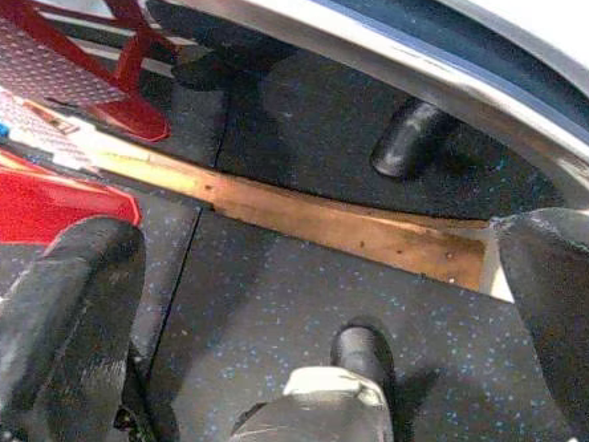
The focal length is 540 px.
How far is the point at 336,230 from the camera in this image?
72.7 cm

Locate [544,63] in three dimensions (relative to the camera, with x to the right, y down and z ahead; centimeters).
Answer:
(8.3, -5.3, 18.3)

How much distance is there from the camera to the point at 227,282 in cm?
68.1

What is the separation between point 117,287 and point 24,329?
2.0cm

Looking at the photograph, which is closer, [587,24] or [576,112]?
[587,24]

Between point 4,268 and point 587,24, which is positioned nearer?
point 587,24

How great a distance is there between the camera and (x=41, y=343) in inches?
2.31

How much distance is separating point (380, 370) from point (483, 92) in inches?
18.96

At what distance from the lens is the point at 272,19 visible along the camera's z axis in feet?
0.560

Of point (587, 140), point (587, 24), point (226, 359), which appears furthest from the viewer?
point (226, 359)

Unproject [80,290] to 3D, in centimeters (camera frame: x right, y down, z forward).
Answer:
(-2.7, 0.9, 6.7)

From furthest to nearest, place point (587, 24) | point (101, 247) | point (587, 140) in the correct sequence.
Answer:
point (587, 140), point (587, 24), point (101, 247)

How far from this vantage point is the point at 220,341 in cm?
67.3

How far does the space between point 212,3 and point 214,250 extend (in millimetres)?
532

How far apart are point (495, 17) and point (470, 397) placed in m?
0.550

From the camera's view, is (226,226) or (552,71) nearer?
(552,71)

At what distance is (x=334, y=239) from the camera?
0.726m

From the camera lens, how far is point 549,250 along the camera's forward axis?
0.089 m

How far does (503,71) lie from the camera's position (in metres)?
0.176

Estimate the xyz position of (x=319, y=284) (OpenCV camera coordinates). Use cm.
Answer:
(3.0, 7.9, 66.6)

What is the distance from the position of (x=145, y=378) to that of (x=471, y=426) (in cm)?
39.9

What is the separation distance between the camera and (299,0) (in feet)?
0.525

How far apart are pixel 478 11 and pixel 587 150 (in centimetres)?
7.1
